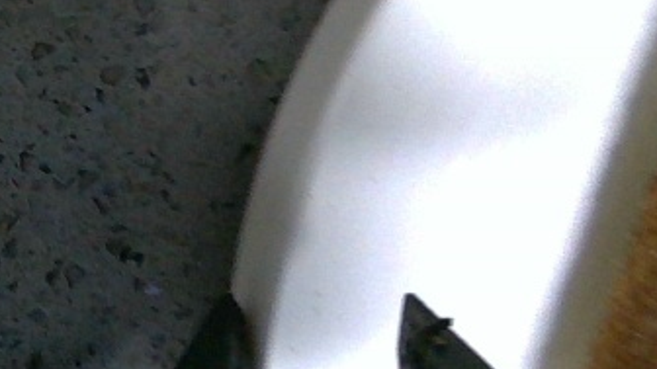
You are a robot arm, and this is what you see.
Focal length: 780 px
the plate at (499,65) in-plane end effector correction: Right 1.3 in; up 0.8 in
